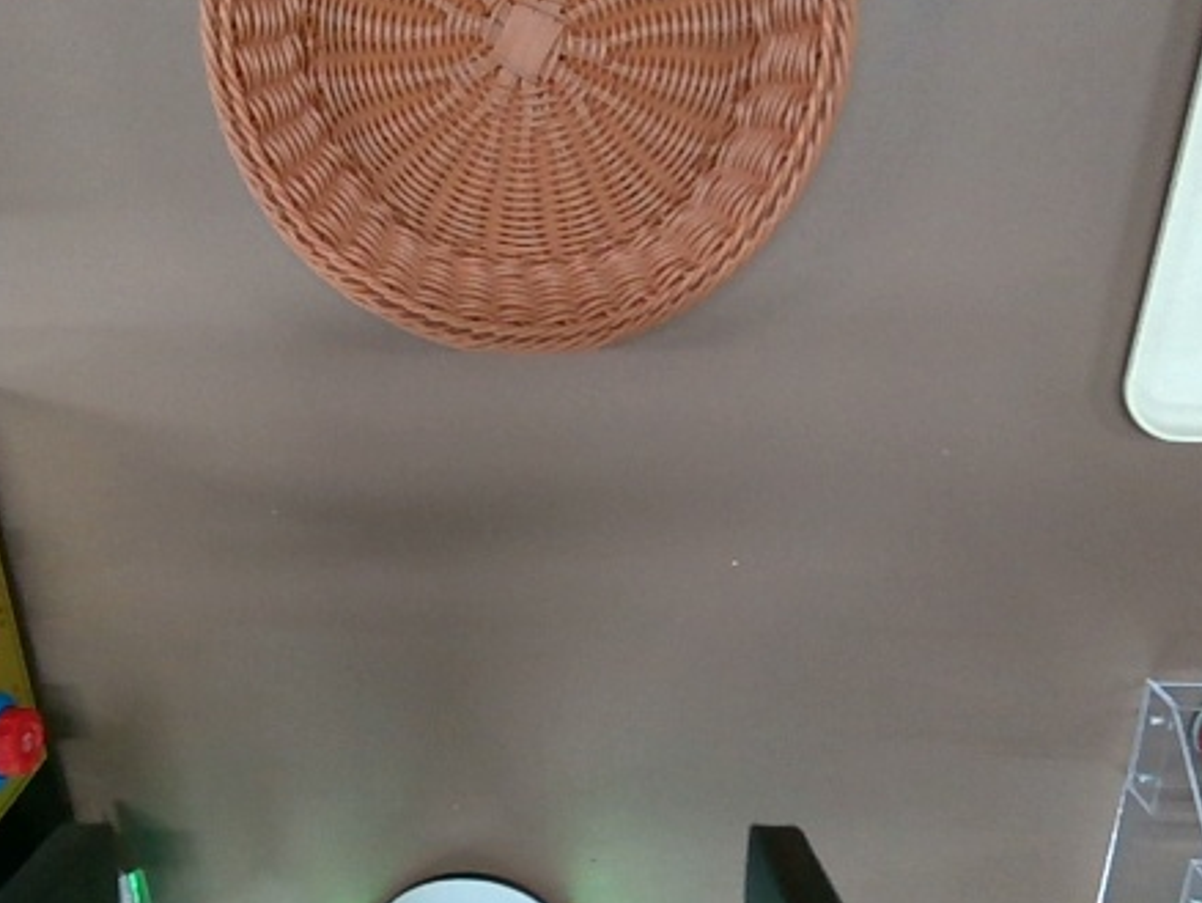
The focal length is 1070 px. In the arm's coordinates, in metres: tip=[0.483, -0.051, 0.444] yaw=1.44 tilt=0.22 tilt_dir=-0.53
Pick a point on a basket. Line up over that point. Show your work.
Basket: pixel (528, 67)
Going straight down, the gripper lands at: (558, 319)
Offset right in the picture: about -0.018 m
Offset up in the picture: about 0.119 m
Picture right, in the arm's axes = (cos(yaw), sin(yaw)) = (cos(1.44), sin(1.44)) = (0.130, 0.991)
Picture up, in the arm's axes = (-sin(yaw), cos(yaw)) = (-0.991, 0.130)
Move = offset right * picture right + offset up * picture up = -0.018 * (0.130, 0.991) + 0.119 * (-0.991, 0.130) = (-0.120, -0.002) m
Target = tip + move = (0.483, -0.051) + (-0.120, -0.002) = (0.363, -0.053) m
Length of the move = sqrt((-0.120)^2 + (-0.002)^2) = 0.120 m
Lined up already (within 0.02 m)? 0.120 >= 0.02, so no
